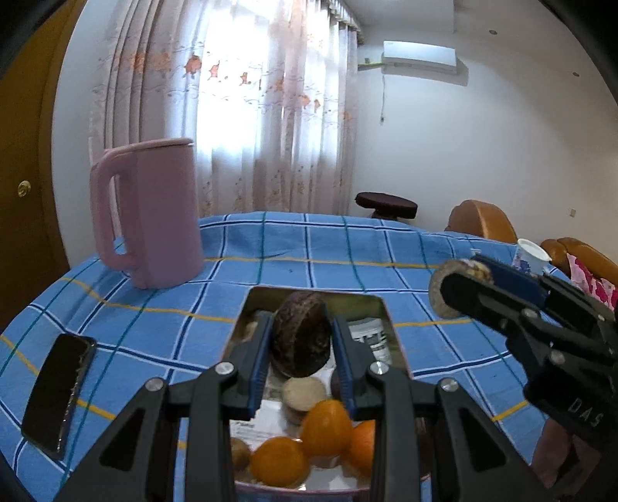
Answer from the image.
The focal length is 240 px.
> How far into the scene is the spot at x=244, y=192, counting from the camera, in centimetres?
125.8 centimetres.
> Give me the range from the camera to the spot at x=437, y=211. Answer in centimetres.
Looks like 221.8 centimetres.
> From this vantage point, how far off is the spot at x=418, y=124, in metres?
The depth is 1.959 metres.
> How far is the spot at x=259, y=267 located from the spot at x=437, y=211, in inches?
approx 96.7 inches
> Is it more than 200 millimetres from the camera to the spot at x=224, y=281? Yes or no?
Yes.
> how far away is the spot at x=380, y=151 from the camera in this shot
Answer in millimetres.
Close to 2269 millimetres.
